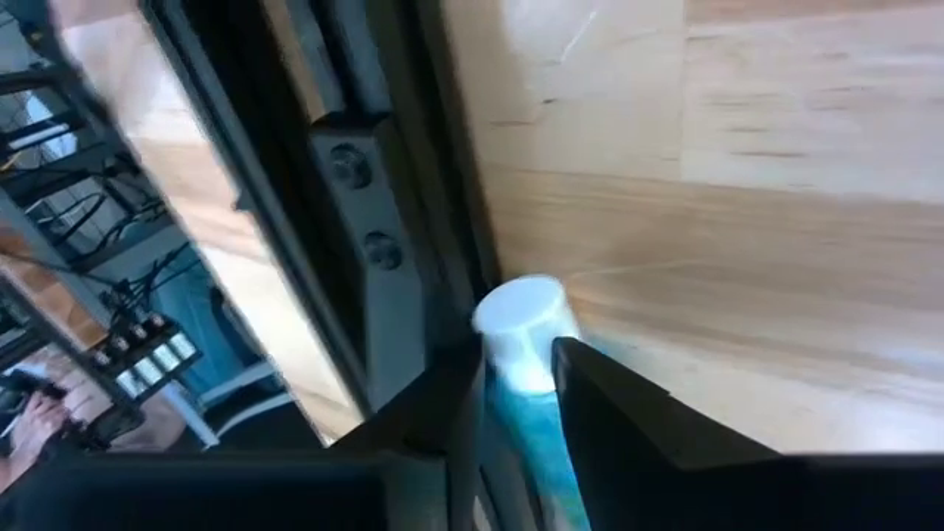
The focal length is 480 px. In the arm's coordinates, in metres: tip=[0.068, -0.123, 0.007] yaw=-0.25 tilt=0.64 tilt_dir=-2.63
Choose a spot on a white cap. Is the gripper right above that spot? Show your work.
White cap: at (519, 313)
Where the gripper would land: (520, 353)
Offset right in the picture ~ -0.002 m
Offset up in the picture ~ 0.009 m
Picture right, in the arm's axes = (cos(yaw), sin(yaw)) = (cos(-0.25), sin(-0.25)) = (0.969, -0.247)
Picture up, in the arm's axes = (-sin(yaw), cos(yaw)) = (0.247, 0.969)
Move = offset right * picture right + offset up * picture up = -0.002 * (0.969, -0.247) + 0.009 * (0.247, 0.969) = (0.000, 0.009) m
New position = tip + move = (0.068, -0.123) + (0.000, 0.009) = (0.068, -0.114) m
Distance to move = sqrt(0.000**2 + 0.009**2) = 0.009 m
Lined up (within 0.02 m)? 0.009 < 0.02, so yes
